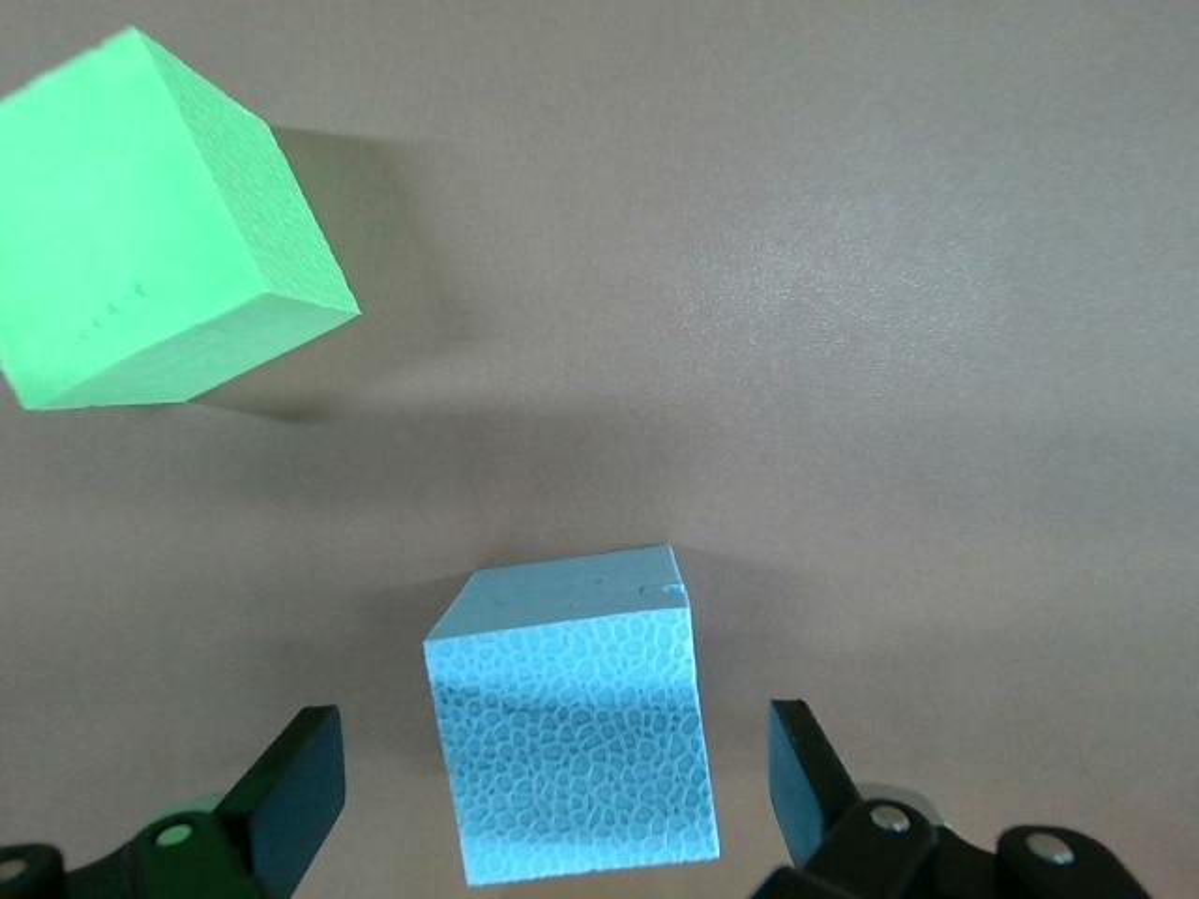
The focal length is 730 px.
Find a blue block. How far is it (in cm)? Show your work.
Location: (559, 663)
Edge pixels: (440, 732), (697, 701)
Apparent size = √((697 - 440)² + (732 - 701)²) = 259 px
Physical size ≈ 5.8 cm
Distance = focal length · physical size / apparent size = 730 · 5.8 / 259 = 16.3 cm
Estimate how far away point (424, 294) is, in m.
0.209
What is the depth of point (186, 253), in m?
0.153
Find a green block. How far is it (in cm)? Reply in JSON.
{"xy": [169, 263], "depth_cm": 15.3}
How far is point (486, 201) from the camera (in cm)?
20.5
